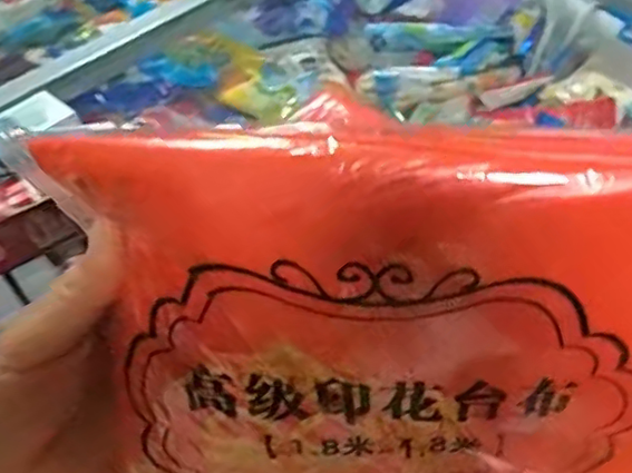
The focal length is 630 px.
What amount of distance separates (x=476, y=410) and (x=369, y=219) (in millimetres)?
77

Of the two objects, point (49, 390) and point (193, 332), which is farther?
point (49, 390)

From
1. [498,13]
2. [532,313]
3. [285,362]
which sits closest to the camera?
[532,313]

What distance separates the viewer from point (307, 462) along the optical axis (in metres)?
0.218

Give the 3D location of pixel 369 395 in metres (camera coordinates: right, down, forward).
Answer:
(0.017, 0.052, 0.198)

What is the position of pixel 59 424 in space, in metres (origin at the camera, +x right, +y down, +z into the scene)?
(-0.090, 0.070, 0.244)

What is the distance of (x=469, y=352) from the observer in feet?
0.605

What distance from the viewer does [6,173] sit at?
1.968 ft

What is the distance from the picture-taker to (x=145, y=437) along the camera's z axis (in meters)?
0.232

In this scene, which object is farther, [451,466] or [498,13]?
[498,13]

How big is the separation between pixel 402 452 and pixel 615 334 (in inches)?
3.33

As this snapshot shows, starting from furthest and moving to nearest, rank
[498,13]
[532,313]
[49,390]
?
[498,13] → [49,390] → [532,313]

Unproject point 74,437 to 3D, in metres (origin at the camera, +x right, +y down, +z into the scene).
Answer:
(-0.086, 0.075, 0.244)

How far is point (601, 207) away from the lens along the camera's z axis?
163 mm

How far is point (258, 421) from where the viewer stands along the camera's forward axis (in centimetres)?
21.0

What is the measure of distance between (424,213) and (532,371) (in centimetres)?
6.4

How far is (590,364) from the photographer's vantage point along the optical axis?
0.182 m

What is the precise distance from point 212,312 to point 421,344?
0.205 ft

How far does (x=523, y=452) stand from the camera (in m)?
0.208

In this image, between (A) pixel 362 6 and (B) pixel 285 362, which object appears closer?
(B) pixel 285 362

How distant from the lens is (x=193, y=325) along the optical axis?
20.1 cm

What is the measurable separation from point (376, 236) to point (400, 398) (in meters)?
0.059

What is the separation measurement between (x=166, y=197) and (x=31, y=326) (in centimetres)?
7.9
